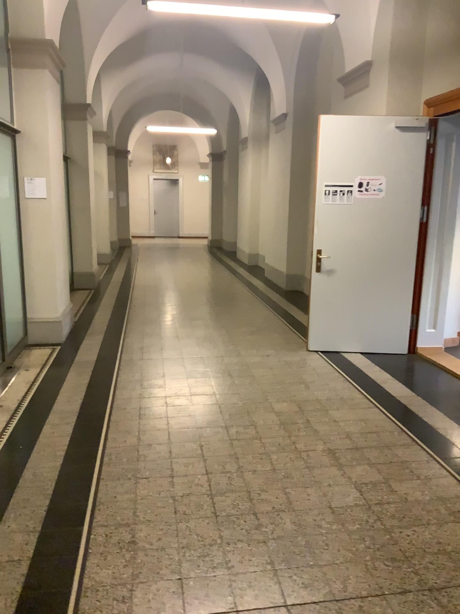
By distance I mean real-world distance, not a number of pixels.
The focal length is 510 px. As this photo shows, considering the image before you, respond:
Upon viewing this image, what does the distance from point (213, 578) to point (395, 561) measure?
0.80m

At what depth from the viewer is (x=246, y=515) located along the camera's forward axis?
2.54 meters

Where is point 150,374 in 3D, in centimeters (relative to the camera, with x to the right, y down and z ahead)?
(-69, 66, 455)

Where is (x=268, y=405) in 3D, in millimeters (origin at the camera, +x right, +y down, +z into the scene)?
(302, 806, 3920)

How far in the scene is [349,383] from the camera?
4.40m

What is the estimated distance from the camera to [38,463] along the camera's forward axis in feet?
9.83

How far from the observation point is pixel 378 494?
9.02 ft

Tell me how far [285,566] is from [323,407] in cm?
178

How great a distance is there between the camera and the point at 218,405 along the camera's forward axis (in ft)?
12.8

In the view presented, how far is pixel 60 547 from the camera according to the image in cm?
229

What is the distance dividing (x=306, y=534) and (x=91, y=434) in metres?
1.62

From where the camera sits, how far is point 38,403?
3887mm

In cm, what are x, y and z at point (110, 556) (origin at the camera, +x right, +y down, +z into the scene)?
(-52, 112, 224)

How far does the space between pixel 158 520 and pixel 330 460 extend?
1.15 m

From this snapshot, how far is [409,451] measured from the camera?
3240 mm

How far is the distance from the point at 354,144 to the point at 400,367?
219 cm

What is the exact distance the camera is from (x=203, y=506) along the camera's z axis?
103 inches
